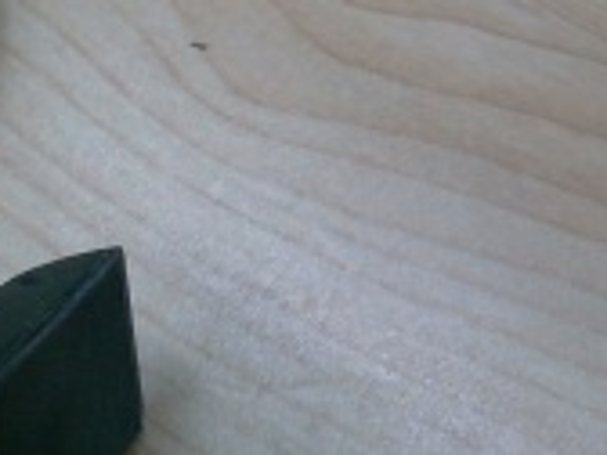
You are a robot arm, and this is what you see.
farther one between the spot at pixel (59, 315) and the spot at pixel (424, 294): spot at pixel (424, 294)
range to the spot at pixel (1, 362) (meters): 0.07
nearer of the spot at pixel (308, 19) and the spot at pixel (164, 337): spot at pixel (164, 337)
